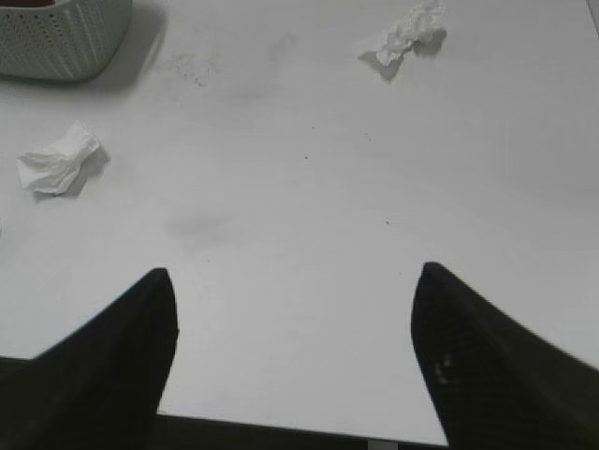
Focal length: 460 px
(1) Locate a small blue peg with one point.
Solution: Small blue peg not found
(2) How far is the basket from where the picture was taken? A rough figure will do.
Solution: Roughly 39 centimetres
